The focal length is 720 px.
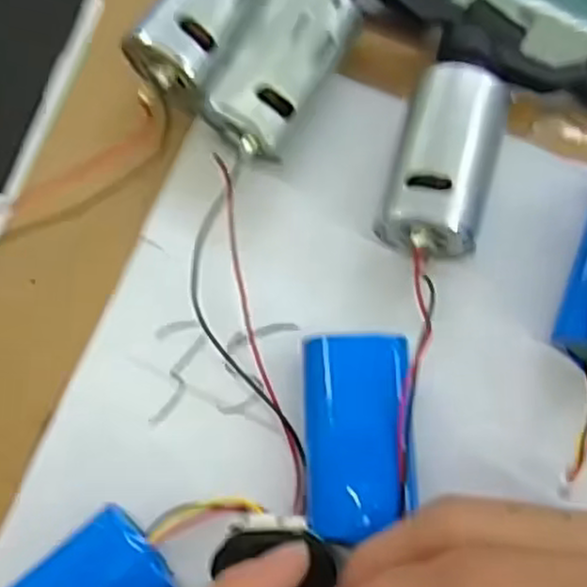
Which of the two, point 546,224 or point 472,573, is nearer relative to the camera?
point 472,573

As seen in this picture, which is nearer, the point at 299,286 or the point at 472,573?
the point at 472,573

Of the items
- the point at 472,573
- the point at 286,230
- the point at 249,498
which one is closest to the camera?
the point at 472,573

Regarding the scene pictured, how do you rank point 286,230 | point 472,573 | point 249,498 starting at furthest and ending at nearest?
point 286,230 > point 249,498 > point 472,573

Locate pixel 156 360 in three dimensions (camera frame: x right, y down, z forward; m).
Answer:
(-0.048, 0.024, 0.254)

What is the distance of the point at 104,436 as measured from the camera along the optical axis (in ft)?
0.814

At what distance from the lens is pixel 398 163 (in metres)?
0.247

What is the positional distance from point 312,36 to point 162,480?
0.159m

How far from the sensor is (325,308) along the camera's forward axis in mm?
260

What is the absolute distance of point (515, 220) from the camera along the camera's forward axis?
27.2cm

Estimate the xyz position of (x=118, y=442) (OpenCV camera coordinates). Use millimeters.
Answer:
(-61, 52, 248)

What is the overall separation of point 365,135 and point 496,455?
0.413 feet

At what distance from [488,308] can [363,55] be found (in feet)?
0.361

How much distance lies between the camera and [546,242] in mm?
269

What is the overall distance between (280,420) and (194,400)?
0.032 m

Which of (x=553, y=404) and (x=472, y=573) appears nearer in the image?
(x=472, y=573)

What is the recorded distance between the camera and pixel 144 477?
0.808 feet

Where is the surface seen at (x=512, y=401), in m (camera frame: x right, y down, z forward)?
(0.076, 0.037, 0.248)

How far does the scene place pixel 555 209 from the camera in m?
0.272

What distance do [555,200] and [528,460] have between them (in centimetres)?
9.9

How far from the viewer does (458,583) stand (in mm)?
183

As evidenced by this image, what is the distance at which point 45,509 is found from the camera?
24.2 centimetres

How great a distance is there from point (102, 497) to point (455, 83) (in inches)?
7.33
